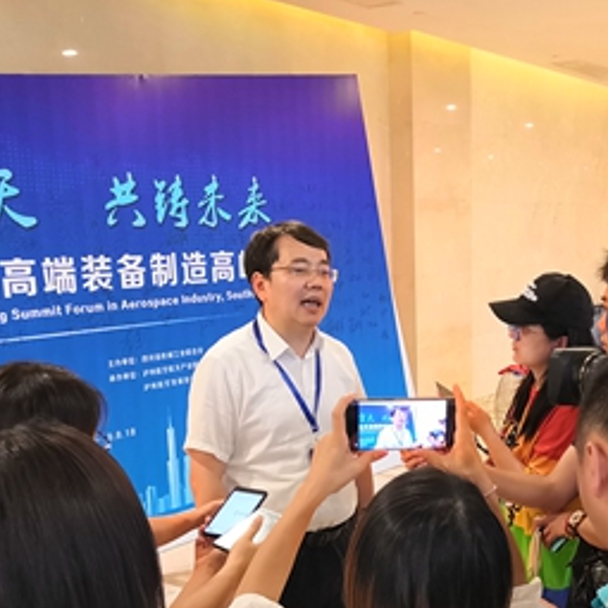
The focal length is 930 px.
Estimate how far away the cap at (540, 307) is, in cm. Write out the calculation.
Edges: (492, 312), (590, 295)
Actual size across the view: about 23.5 cm
Size in the image = sqrt((590 - 492)^2 + (312 - 295)^2) = 99 px
Distance from the camera = focal length * actual size / size in the image = 930 * 23.5 / 99 = 220.8 cm
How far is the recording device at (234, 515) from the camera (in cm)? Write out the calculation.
Edges: (203, 536), (259, 489)
Actual size across the view: about 15.1 cm
Size in the image = sqrt((259 - 203)^2 + (536 - 489)^2) = 73 px
Distance from the camera = focal length * actual size / size in the image = 930 * 15.1 / 73 = 192.4 cm
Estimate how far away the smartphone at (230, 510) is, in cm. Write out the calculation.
Edges: (203, 536), (262, 490)
Actual size across the view: about 15.6 cm
Size in the image = sqrt((262 - 203)^2 + (536 - 490)^2) = 75 px
Distance from the camera = focal length * actual size / size in the image = 930 * 15.6 / 75 = 193.4 cm
